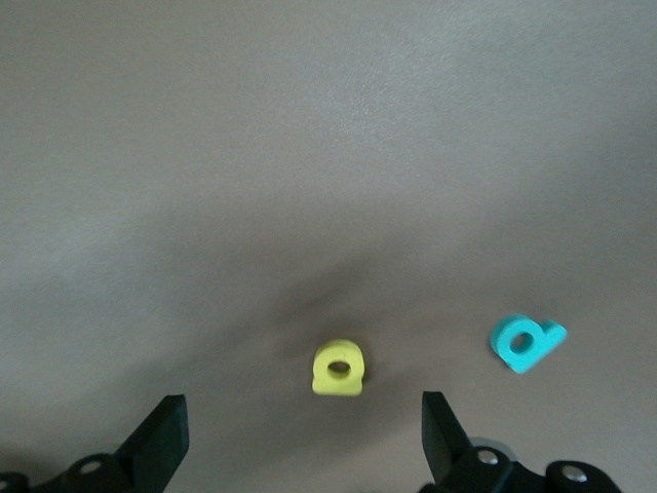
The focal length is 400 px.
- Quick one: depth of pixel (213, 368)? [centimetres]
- around 19.6 cm
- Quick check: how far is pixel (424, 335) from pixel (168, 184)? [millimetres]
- around 141 mm
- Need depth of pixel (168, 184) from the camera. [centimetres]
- around 18.0 cm
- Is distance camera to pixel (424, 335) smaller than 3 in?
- no
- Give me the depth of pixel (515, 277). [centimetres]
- around 19.3 cm
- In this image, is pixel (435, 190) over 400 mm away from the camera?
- no
